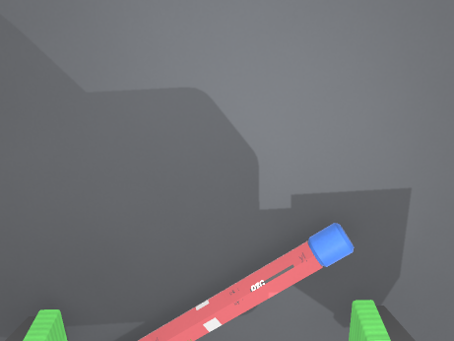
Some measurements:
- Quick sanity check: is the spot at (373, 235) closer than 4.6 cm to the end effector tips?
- no
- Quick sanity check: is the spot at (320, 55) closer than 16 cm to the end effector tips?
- yes
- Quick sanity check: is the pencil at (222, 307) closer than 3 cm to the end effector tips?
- yes
